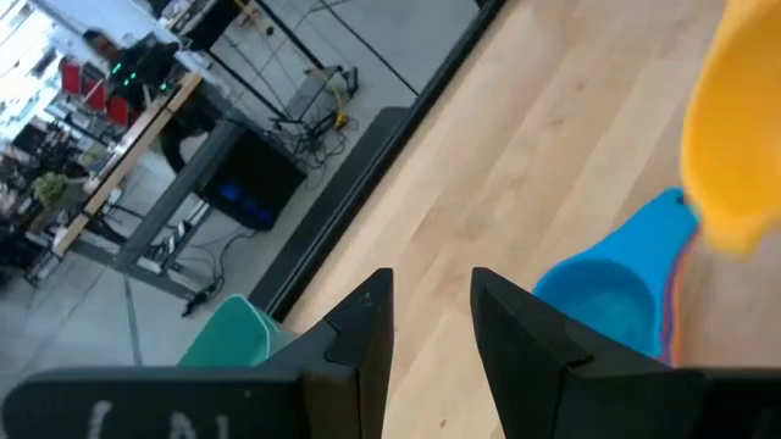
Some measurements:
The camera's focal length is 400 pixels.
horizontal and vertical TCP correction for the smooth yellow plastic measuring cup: Right: 13 cm / up: 3 cm
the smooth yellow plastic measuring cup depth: 16 cm
